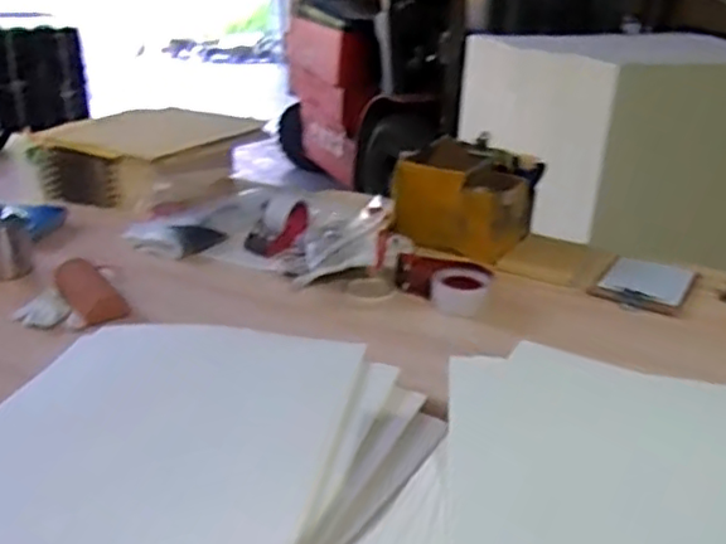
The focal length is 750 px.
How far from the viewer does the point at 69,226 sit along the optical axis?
1426mm

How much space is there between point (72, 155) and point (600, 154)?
1.39 meters

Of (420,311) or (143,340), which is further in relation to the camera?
(420,311)

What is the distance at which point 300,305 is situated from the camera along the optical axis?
1154 mm

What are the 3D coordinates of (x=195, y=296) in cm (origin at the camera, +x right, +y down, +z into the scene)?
(-26.1, 3.8, 116.6)

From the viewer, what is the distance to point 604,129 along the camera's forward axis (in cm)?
208.5

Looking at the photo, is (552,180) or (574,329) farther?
(552,180)

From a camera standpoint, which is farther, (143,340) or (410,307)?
(410,307)

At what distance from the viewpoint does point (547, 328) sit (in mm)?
1099

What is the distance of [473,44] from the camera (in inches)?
103.24

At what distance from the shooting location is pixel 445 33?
284.1 cm

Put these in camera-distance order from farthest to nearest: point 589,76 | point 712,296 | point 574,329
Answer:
point 589,76 > point 712,296 > point 574,329

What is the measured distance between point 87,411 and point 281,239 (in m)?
0.62

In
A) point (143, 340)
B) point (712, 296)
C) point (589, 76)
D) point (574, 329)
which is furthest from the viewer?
point (589, 76)

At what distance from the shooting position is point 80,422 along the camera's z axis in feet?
2.49

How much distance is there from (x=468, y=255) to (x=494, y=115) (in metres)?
1.32

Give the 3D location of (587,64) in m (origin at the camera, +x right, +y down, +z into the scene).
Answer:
(0.636, -0.586, 2.106)

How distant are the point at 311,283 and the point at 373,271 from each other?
0.12 meters

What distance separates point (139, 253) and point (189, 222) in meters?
0.13

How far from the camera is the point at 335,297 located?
1.18 meters

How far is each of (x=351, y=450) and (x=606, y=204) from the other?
1514 millimetres

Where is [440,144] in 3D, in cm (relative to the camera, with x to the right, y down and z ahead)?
(15.2, -25.1, 146.3)

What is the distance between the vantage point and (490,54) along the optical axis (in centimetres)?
253.0
